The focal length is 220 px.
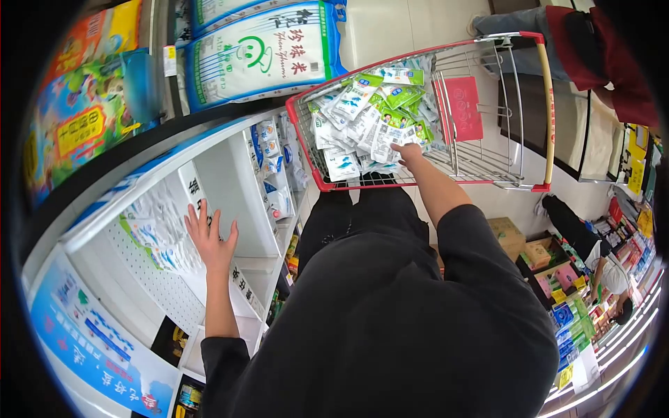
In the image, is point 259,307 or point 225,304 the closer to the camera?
point 225,304

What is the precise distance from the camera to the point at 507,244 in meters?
1.357

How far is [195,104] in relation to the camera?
62.2 centimetres

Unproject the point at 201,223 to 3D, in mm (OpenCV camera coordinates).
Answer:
(-313, 25, 402)

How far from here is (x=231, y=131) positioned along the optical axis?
0.544m

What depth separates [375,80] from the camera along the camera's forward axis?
0.620 meters

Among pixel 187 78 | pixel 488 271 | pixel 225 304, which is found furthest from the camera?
pixel 187 78

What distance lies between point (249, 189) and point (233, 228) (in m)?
0.321

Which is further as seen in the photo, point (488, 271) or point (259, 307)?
point (259, 307)

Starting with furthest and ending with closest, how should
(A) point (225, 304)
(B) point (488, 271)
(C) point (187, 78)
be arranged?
1. (C) point (187, 78)
2. (A) point (225, 304)
3. (B) point (488, 271)

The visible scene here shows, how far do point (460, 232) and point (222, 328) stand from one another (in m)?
0.534

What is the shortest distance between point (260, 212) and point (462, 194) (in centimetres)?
69.3

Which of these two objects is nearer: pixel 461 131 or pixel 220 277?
pixel 220 277

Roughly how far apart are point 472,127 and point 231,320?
91.7 centimetres

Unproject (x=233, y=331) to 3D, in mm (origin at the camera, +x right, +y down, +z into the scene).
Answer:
(-262, 283, 406)

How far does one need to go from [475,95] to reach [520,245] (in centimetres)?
155.6

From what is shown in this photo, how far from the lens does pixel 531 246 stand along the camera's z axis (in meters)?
1.599

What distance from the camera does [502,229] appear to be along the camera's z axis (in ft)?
4.657

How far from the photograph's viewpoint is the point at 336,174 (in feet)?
2.532

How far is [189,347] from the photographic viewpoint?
1.715 ft

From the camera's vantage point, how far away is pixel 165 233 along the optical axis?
0.378 m

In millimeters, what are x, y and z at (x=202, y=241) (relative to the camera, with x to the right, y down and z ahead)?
(-313, 65, 402)

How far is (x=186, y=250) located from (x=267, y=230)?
41.2cm
